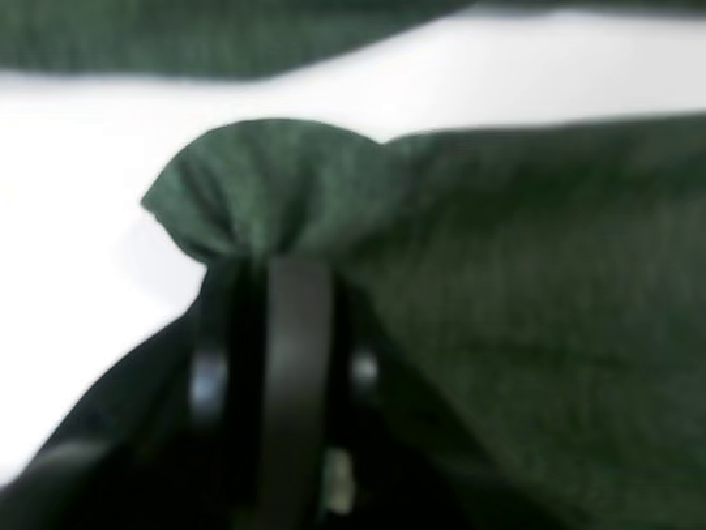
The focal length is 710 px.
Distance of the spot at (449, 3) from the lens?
about 153 millimeters
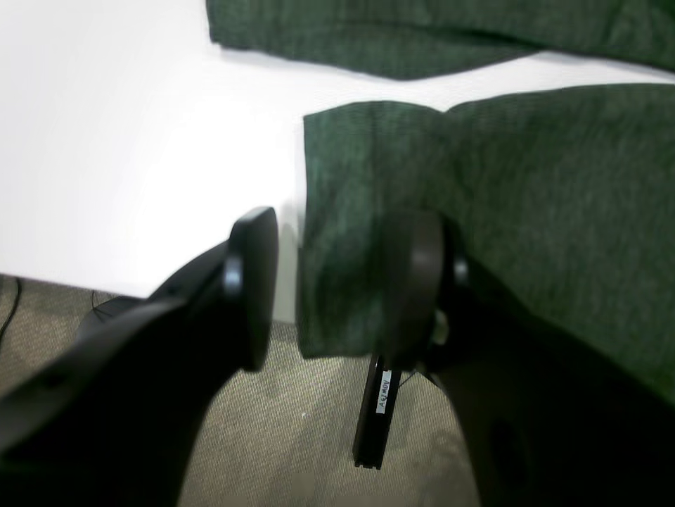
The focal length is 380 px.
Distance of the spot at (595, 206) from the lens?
about 125 millimeters
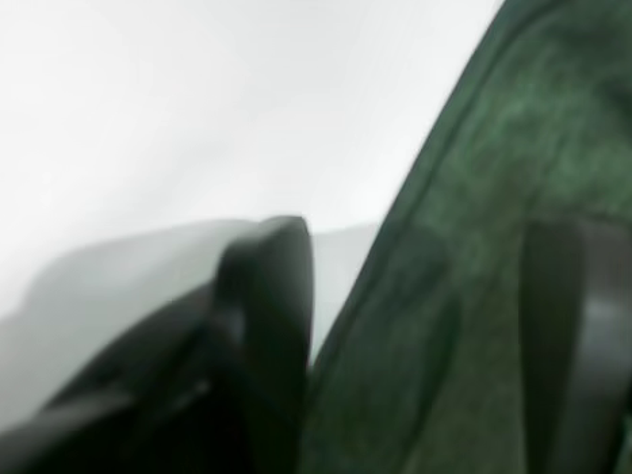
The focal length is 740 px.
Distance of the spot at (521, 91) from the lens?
about 150 millimeters
